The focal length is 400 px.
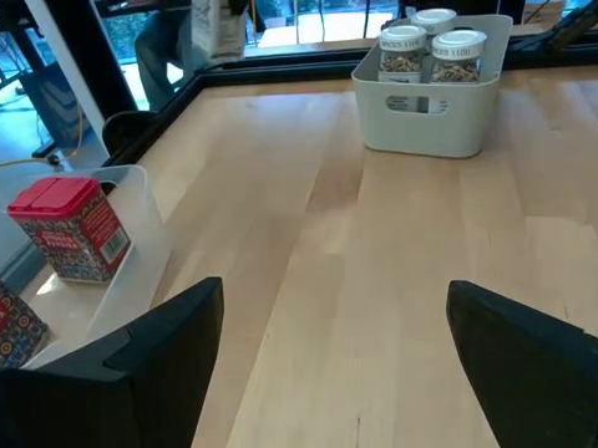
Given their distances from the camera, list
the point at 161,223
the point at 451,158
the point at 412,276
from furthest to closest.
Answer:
the point at 451,158, the point at 161,223, the point at 412,276

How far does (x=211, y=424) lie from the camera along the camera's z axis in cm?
24.3

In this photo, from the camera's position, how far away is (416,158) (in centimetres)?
42.1

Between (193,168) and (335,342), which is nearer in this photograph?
(335,342)

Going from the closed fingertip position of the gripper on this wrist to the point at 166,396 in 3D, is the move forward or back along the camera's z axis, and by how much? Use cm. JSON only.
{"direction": "back", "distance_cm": 3.9}

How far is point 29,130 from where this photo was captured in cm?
302.6

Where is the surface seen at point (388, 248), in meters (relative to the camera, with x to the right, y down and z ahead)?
(0.073, 0.020, 0.332)

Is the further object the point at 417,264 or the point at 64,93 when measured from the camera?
the point at 64,93

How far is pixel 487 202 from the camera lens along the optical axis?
356 mm

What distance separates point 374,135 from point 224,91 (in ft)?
1.021

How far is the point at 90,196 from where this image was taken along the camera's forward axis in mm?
314

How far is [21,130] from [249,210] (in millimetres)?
3451

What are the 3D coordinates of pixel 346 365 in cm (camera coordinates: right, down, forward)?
(3.1, 9.2, 26.0)

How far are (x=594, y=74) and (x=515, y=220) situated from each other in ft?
1.007

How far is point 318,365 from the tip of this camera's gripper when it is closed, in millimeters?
170

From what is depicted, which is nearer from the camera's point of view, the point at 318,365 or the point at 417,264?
the point at 318,365

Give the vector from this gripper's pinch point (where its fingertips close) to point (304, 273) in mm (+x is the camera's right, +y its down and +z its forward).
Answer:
(-3, 19, 216)

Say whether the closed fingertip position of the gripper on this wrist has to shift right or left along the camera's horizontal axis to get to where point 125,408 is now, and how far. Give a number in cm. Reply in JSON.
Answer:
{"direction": "left", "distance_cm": 3.3}

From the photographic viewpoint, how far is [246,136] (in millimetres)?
515

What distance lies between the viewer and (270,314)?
299mm

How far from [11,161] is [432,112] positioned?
3114mm

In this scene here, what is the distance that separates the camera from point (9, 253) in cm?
35.2

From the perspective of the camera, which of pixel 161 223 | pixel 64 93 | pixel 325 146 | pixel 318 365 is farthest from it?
pixel 64 93

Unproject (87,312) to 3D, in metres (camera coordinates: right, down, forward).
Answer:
(-0.175, 0.074, 0.327)

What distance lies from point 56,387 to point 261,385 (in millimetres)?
232

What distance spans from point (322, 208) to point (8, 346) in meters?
0.270

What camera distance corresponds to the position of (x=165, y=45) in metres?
2.480
